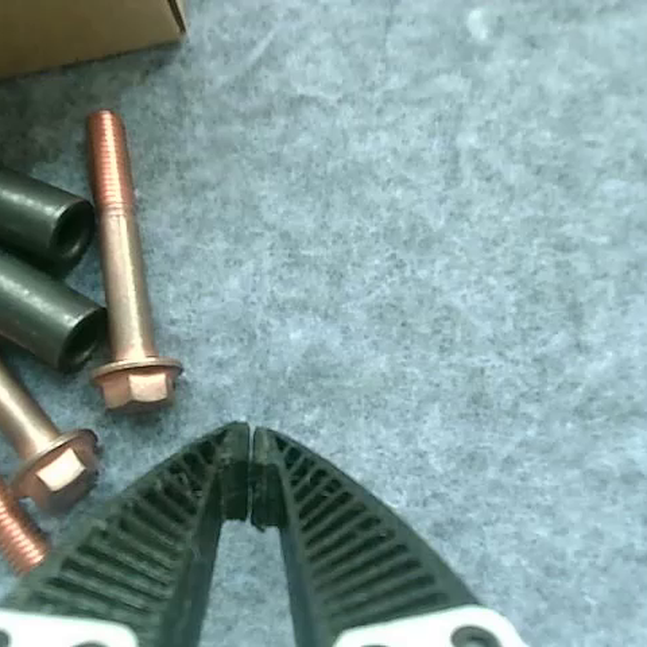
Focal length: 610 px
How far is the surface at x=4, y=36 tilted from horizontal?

about 88°

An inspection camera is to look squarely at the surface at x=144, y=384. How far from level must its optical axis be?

about 70°

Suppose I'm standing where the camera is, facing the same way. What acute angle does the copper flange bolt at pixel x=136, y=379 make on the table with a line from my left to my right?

about 74°

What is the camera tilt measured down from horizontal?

about 81°

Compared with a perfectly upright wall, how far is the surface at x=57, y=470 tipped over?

about 78°

